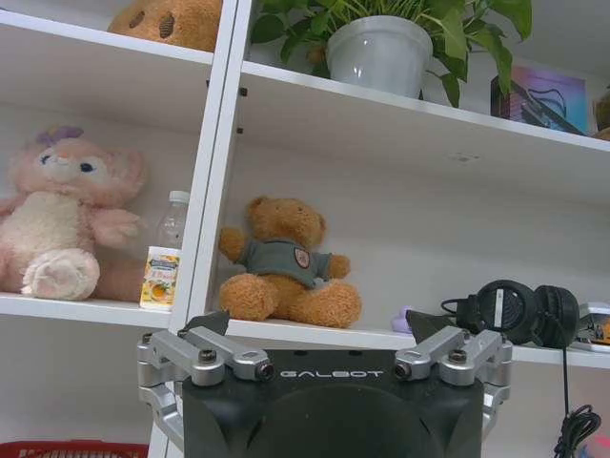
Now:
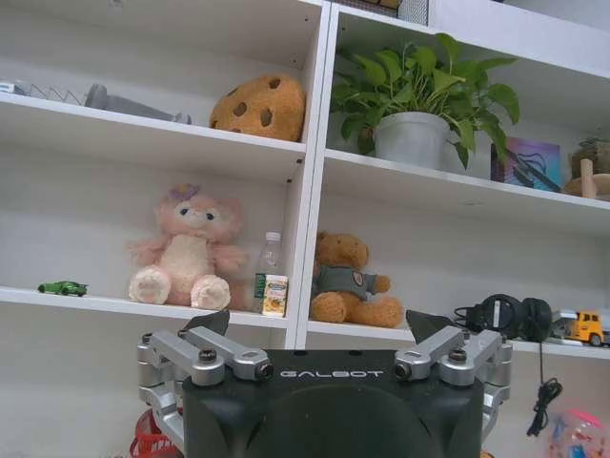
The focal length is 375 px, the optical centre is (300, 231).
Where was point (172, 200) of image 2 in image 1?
[34, 146]
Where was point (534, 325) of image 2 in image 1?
[553, 325]
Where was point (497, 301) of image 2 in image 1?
[499, 291]
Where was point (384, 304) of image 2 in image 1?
[335, 294]
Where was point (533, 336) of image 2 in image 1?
[552, 340]
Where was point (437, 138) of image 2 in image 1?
[414, 57]
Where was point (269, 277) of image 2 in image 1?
[152, 250]
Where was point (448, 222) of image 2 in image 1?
[434, 188]
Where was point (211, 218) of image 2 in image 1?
[88, 169]
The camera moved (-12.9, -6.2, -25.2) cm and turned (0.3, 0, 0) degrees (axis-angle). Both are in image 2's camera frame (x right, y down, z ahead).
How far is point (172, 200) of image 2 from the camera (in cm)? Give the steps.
Same point in image 1: (34, 146)
Lens distortion: small
Corrected for the turn = (34, 146) rotated by (-0.3, 0, 0) degrees = (34, 148)
Shift in x = 34 - 172 = -138 px
Pixels from centre = 34 - 300 = -266 px
Depth = (focal length * move right - pixels from centre * move ahead) / shift = (375 * (-12.9) - (-266) * (-25.2)) / (-138) = (-4837.5 - 6703.2) / (-138) = -11540.7 / (-138) = 83.6 cm
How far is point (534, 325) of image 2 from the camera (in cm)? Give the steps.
Same point in image 1: (553, 325)
Lens distortion: small
Corrected for the turn = (553, 325) rotated by (-0.3, 0, 0) degrees = (553, 327)
Shift in x = 553 - 534 = 19 px
Pixels from centre = 553 - 300 = 253 px
Depth = (focal length * move right - pixels from centre * move ahead) / shift = (375 * (-12.9) - 253 * (-25.2)) / 19 = (-4837.5 - (-6375.6)) / 19 = 1538.1 / 19 = 81.0 cm
